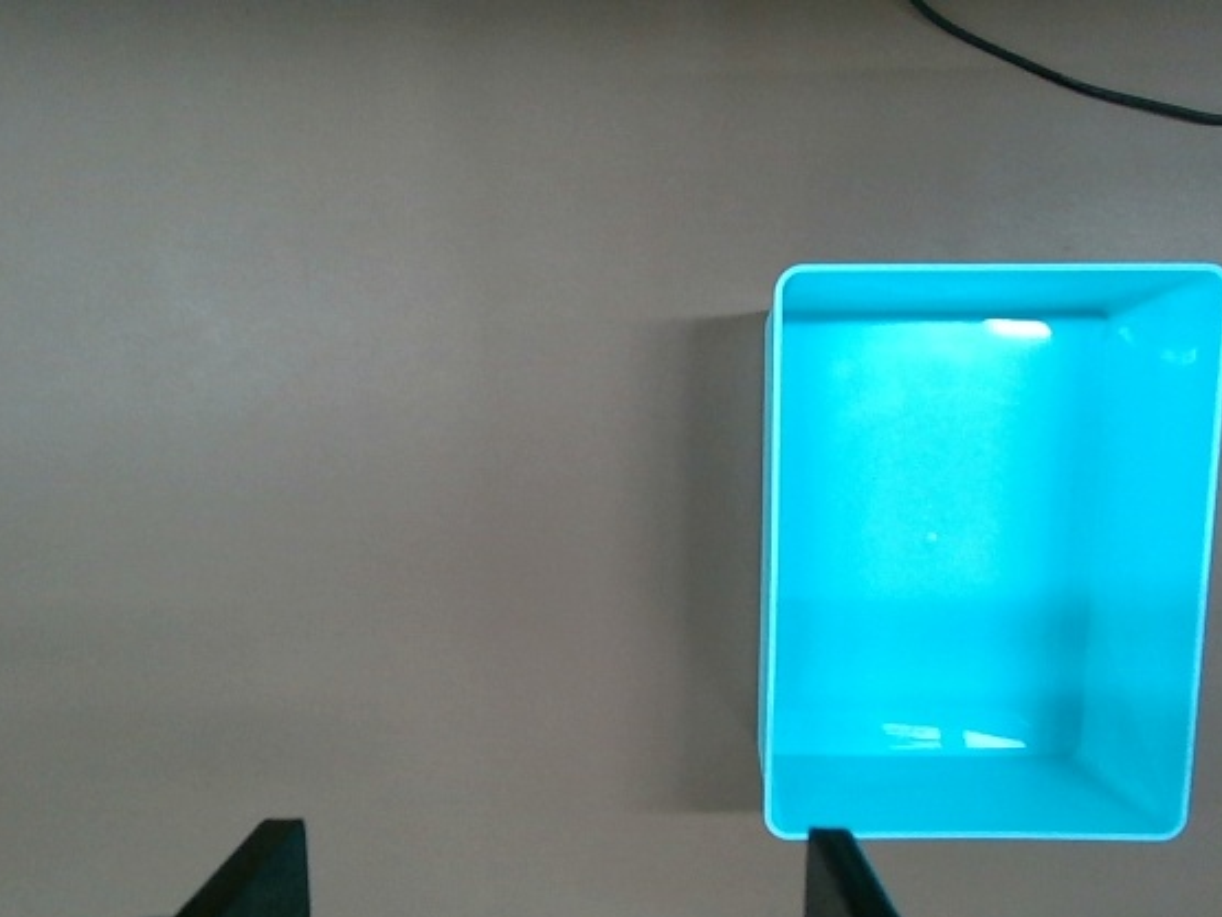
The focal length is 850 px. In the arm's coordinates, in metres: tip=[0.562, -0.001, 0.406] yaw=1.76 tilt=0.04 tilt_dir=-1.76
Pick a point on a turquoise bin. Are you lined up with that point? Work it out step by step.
Turquoise bin: pixel (1001, 273)
Spot straight below the gripper: (622, 558)
Gap right in the image ≈ 0.201 m
Gap up in the image ≈ 0.162 m
Image right, in the arm's axes = (cos(yaw), sin(yaw)) = (cos(1.76), sin(1.76)) = (-0.188, 0.982)
Image up, in the arm's axes = (-sin(yaw), cos(yaw)) = (-0.982, -0.188)
Move = gap right · image right + gap up · image up = 0.201 · (-0.188, 0.982) + 0.162 · (-0.982, -0.188) = (-0.197, 0.167) m
Goal = tip + move = (0.562, -0.001) + (-0.197, 0.167) = (0.365, 0.166) m
Distance to move = √((-0.197)² + 0.167²) = 0.258 m
Lined up (within 0.02 m)? 0.258 ≥ 0.02, so no
